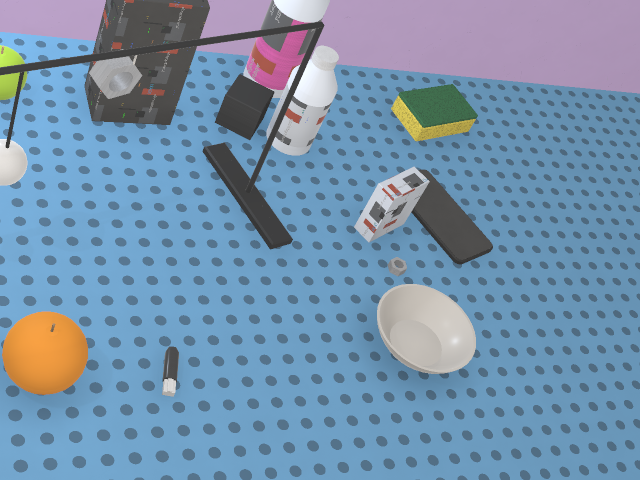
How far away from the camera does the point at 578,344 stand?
4.343ft

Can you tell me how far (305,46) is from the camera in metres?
1.374

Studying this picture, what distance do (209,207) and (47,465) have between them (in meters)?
0.387

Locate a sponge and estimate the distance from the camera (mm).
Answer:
(434, 112), 1473 mm

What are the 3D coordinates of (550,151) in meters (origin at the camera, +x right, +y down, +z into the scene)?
(0.332, -0.128, 1.565)

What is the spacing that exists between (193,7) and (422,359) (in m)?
0.465

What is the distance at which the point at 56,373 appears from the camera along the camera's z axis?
98.4 centimetres

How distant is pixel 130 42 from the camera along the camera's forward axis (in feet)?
3.952

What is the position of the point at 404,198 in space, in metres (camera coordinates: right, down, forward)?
(0.100, -0.049, 1.280)

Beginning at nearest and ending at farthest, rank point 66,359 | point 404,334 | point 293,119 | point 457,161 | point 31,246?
point 66,359 → point 31,246 → point 404,334 → point 293,119 → point 457,161

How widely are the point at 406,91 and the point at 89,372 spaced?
2.091ft

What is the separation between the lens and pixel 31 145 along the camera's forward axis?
4.021ft

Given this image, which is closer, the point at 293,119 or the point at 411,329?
the point at 411,329

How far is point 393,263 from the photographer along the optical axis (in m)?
1.289

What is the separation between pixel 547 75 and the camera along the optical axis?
2.163 meters

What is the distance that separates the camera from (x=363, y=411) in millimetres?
1144

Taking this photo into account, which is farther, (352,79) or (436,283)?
(352,79)

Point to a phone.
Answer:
[449,223]

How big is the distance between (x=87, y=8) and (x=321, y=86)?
613 millimetres
